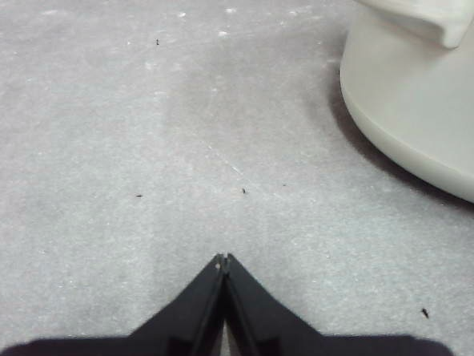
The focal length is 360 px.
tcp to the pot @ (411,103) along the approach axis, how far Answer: 3.7 inches
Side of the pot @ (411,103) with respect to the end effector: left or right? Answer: Right
